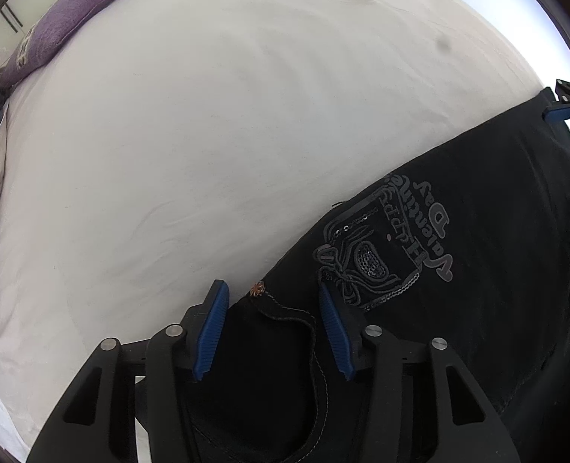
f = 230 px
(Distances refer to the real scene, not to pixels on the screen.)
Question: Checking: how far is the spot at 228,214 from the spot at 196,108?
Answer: 0.099 metres

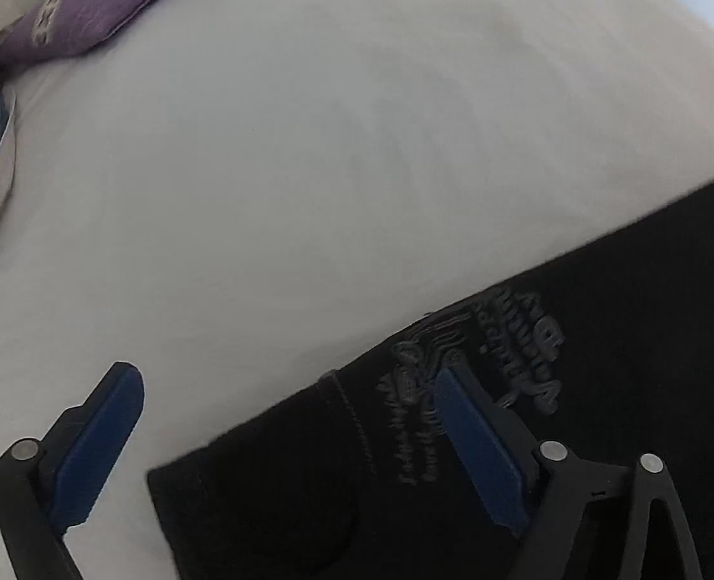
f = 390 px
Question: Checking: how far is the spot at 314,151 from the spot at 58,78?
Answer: 0.713 metres

